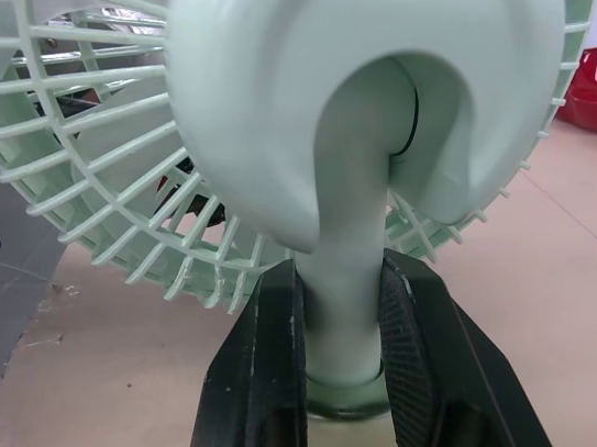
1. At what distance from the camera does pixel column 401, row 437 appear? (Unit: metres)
Roughly 0.071 metres.
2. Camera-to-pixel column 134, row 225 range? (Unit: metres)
Roughly 0.086 metres.
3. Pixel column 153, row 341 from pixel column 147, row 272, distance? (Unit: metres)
Roughly 0.178 metres.
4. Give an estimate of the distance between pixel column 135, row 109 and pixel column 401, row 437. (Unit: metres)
Roughly 0.077 metres.
